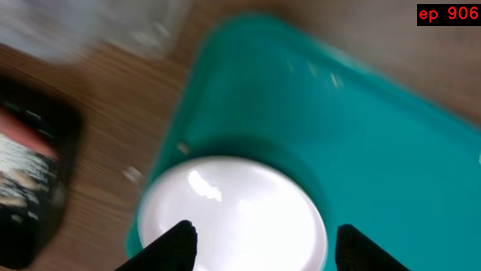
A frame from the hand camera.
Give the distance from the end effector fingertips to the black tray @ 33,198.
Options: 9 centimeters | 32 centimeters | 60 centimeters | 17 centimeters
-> 32 centimeters
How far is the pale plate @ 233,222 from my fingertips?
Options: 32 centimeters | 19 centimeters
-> 19 centimeters
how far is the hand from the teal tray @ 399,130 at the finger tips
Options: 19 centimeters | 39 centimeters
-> 19 centimeters
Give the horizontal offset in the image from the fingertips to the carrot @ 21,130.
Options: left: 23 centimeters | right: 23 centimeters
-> left: 23 centimeters
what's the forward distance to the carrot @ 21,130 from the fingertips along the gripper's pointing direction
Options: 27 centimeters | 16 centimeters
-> 16 centimeters
